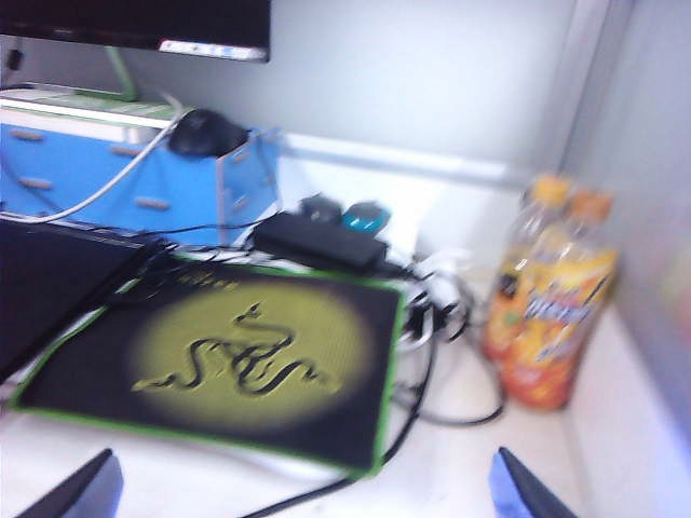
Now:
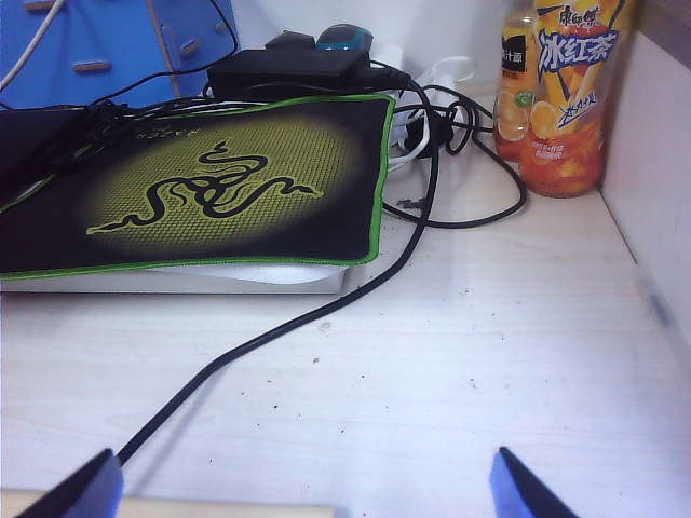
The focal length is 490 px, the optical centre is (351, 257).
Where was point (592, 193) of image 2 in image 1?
[559, 413]
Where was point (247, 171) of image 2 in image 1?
[277, 344]
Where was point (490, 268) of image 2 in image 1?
[466, 476]
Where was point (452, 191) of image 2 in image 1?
[442, 380]
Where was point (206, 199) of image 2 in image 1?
[240, 370]
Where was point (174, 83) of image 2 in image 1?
[221, 232]
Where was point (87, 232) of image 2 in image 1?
[133, 388]
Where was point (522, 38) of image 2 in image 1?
[516, 278]
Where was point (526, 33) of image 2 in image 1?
[520, 276]
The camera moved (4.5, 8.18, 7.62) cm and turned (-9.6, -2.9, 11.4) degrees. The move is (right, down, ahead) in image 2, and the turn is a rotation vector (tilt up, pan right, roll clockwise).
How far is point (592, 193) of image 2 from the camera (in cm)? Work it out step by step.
Match in image 1: (559, 413)
Lens distortion: small
With the camera's turn undone = (559, 413) rotated by (9.6, 2.9, -11.4) degrees = (600, 284)
Shift in y = 284 - 193 = 91 px
Pixels from centre = 284 - 257 = 27 px
Depth = (focal length · move down - pixels from centre · move ahead) / shift = (490 · 8.18 - 27 · 7.62) / 91 = (4008.2 - 205.74) / 91 = 3802.46 / 91 = 41.8 cm
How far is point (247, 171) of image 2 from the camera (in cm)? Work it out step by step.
Match in image 1: (277, 344)
Lens distortion: small
With the camera's turn undone = (277, 344) rotated by (9.6, 2.9, -11.4) degrees = (313, 271)
Shift in y = 271 - 171 = 100 px
Pixels from centre = 271 - 257 = 14 px
Depth = (focal length · move down - pixels from centre · move ahead) / shift = (490 · 8.18 - 14 · 7.62) / 100 = (4008.2 - 106.68) / 100 = 3901.52 / 100 = 39.0 cm
